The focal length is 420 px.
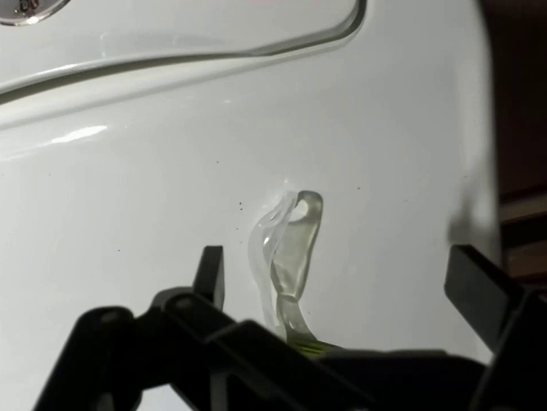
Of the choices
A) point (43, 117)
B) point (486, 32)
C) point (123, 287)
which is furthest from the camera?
point (123, 287)

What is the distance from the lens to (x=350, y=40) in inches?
11.83

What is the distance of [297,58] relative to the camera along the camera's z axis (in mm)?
309

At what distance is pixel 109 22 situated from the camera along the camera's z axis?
0.331 metres

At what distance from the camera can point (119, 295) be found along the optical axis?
1.224 feet

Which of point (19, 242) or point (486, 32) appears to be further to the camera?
point (19, 242)

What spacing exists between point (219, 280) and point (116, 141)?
0.230 meters

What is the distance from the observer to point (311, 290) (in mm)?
363

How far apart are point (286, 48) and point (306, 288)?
7.74 inches

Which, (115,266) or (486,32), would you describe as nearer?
(486,32)

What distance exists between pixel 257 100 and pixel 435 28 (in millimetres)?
131

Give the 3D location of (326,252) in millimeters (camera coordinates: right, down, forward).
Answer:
(44, 39, 350)

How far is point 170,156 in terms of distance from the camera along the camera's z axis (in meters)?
0.329

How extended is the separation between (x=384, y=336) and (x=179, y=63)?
0.291 meters

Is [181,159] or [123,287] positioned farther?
[123,287]

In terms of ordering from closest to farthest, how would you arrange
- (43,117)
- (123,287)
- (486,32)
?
(486,32) → (43,117) → (123,287)

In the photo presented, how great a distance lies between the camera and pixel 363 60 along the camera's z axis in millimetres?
301

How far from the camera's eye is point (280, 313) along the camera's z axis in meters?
0.370

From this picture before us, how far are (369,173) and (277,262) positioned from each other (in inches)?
4.14

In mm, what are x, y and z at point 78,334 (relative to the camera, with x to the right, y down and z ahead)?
(-46, 31, 98)

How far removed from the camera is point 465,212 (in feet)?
1.089

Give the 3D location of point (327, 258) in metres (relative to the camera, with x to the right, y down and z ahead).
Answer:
(0.045, 0.045, 0.352)

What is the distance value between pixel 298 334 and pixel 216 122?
201 millimetres
